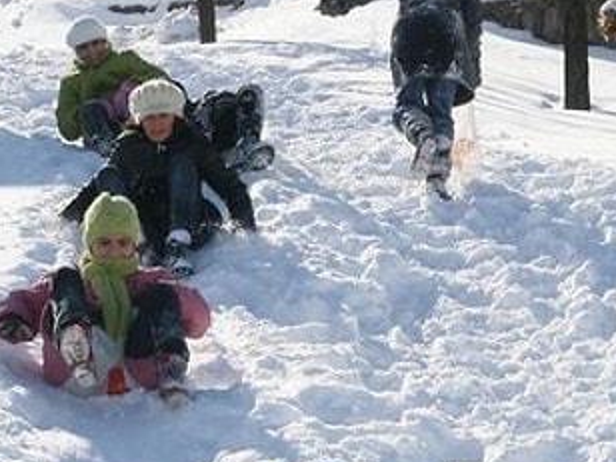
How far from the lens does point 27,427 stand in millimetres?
6504

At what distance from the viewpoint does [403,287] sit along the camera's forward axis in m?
8.65

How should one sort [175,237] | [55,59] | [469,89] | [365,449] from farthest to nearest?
[55,59], [469,89], [175,237], [365,449]

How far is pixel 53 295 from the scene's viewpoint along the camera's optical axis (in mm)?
7195

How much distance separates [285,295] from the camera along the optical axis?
8468 millimetres

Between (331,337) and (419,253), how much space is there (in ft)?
5.07

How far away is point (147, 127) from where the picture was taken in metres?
9.28

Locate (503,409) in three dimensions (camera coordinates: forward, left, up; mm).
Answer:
(6904, -664, -607)

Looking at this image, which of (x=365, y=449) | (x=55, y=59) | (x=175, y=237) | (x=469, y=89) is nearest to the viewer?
(x=365, y=449)

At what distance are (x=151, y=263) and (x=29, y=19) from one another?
16.2 metres

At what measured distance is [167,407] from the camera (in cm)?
681

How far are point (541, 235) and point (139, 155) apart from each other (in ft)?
6.27

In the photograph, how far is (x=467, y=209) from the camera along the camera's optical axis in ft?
32.9

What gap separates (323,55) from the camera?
17.6 meters

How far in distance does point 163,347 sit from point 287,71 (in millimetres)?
9346

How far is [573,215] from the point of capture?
32.1 feet

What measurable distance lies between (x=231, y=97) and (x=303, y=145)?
49.9 inches

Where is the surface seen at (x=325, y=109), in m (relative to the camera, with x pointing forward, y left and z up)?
(13.69, -0.12, 0.83)

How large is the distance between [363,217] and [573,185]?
4.05 feet

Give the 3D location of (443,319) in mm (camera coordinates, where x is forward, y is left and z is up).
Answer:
(8178, -546, -357)

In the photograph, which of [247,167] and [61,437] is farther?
[247,167]

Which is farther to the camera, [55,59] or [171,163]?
[55,59]

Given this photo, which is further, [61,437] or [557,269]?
[557,269]
